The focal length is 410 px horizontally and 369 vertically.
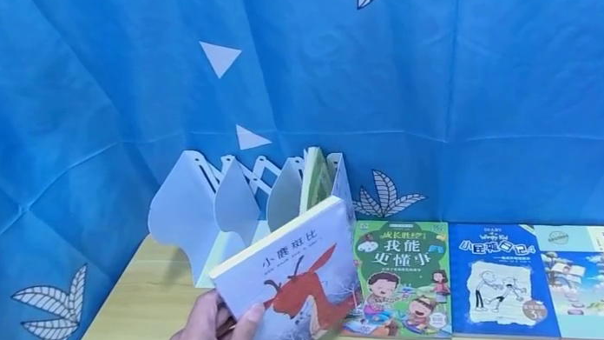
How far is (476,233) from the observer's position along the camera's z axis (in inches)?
25.61

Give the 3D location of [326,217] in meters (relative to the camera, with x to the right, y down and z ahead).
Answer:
(0.026, 0.054, 0.427)

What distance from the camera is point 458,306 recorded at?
563 millimetres

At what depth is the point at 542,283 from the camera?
559 millimetres

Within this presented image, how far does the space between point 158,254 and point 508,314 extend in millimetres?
581

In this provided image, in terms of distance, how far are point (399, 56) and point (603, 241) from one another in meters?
0.48

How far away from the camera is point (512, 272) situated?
1.908ft

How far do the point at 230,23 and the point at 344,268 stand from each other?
35.0 centimetres

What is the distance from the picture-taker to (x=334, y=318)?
0.53m

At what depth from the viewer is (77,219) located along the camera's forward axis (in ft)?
2.21

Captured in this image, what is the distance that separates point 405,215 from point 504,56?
0.36m

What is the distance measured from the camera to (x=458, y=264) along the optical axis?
0.61 meters

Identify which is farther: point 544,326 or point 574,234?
point 574,234

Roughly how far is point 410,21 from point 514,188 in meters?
0.34

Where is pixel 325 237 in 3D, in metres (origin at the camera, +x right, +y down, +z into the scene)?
(0.026, 0.079, 0.441)

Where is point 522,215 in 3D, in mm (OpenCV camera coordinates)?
(366, 85, 632)

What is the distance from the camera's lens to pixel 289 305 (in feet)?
1.51

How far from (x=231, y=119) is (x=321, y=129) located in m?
0.13

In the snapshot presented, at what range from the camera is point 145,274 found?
0.75 metres

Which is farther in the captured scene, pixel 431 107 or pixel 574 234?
pixel 574 234

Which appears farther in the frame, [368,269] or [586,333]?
[368,269]
